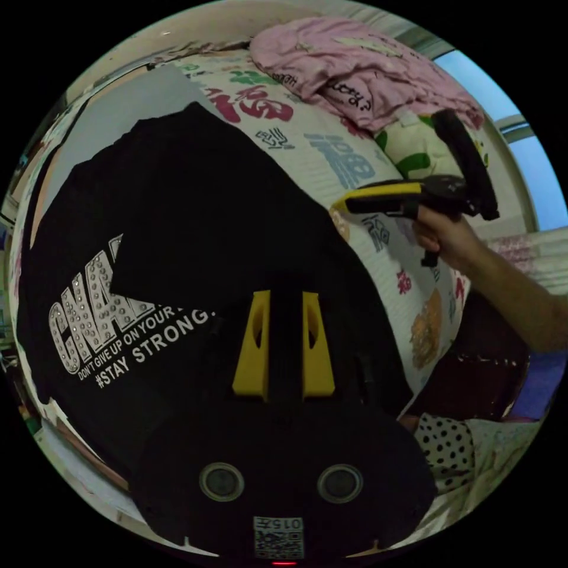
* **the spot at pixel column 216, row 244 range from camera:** 17.0 centimetres
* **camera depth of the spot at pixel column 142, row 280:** 13.9 centimetres
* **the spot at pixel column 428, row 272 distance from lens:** 31.2 centimetres
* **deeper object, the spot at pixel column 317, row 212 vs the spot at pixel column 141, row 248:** The spot at pixel column 317, row 212
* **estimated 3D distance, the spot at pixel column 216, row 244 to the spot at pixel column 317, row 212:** 14.2 centimetres
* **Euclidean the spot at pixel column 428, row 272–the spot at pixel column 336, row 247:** 28.6 centimetres
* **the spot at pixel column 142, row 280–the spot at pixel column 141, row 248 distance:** 3.6 centimetres
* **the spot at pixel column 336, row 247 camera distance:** 22.2 centimetres
